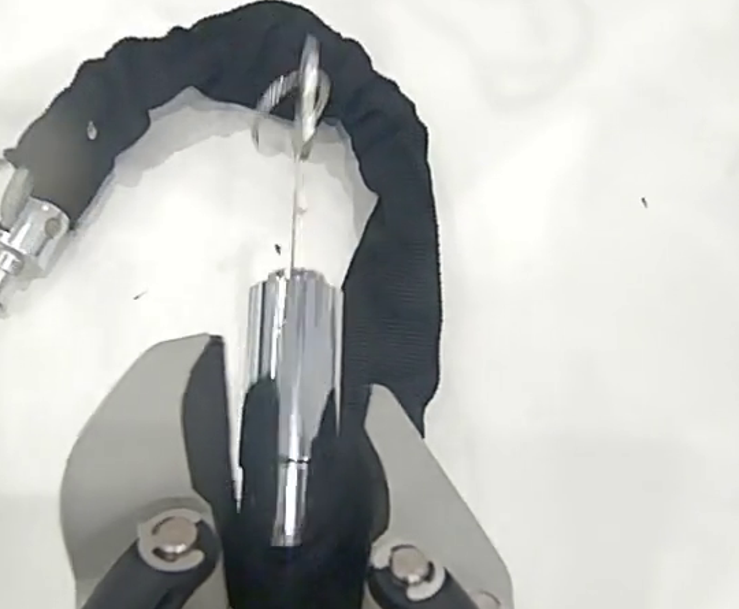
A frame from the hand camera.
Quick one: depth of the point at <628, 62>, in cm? About 28.7 cm.
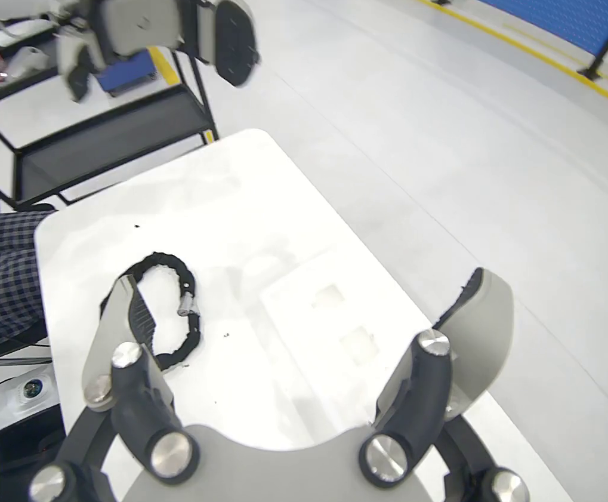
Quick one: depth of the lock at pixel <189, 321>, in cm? About 47.0 cm.
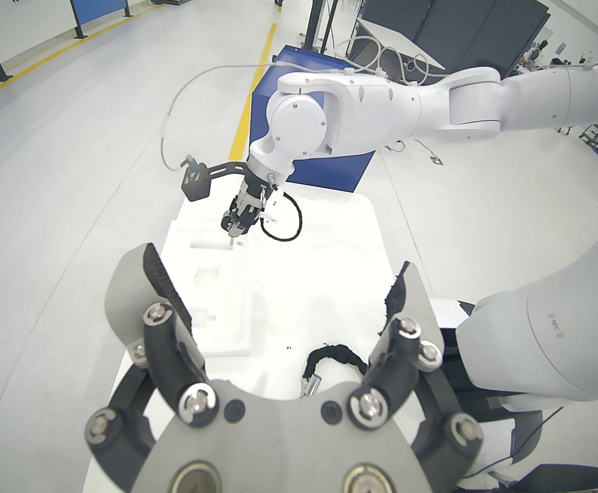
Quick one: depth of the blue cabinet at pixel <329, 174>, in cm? About 81.0 cm.
